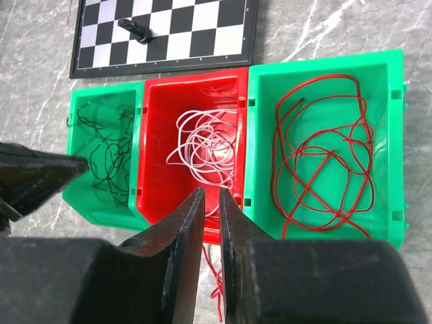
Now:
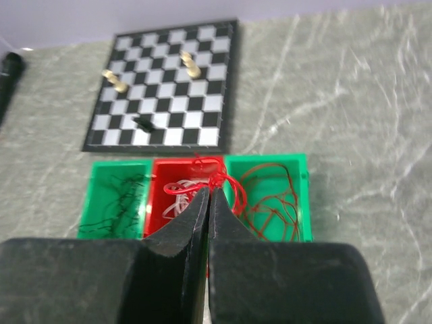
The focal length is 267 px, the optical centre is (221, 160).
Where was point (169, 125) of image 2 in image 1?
[172, 30]
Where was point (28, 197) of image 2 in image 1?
[27, 138]
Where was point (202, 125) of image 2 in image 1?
[219, 24]
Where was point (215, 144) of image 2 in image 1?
[239, 51]
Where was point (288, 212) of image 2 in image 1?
[356, 156]
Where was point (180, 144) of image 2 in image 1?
[189, 56]
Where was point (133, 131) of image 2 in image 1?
[127, 43]
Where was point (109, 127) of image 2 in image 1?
[97, 41]
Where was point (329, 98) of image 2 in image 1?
out of view
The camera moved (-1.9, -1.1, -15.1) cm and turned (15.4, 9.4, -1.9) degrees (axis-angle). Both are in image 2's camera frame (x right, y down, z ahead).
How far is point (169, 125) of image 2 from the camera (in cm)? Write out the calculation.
Same point in image 1: (172, 30)
Lens distortion: small
Without the rotation = (172, 30) rotated by (-15.4, -9.4, 1.9) degrees = (134, 105)
Shift in x = 134 - 169 = -35 px
Pixels from centre = 134 - 221 = -87 px
Depth = (focal length * move right - pixels from centre * move ahead) / shift = (267 * (-1.9) - (-87) * (-15.1)) / (-35) = (-507.3 - 1313.7) / (-35) = -1821 / (-35) = 52.0 cm
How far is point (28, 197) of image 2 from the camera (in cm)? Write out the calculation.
Same point in image 1: (27, 138)
Lens distortion: small
Without the rotation = (27, 138) rotated by (-15.4, -9.4, 1.9) degrees = (-53, 204)
Shift in x = -53 - 28 = -81 px
Pixels from centre = -53 - 221 = -274 px
Depth = (focal length * move right - pixels from centre * move ahead) / shift = (267 * (-1.9) - (-274) * (-15.1)) / (-81) = (-507.3 - 4137.4) / (-81) = -4644.7 / (-81) = 57.3 cm
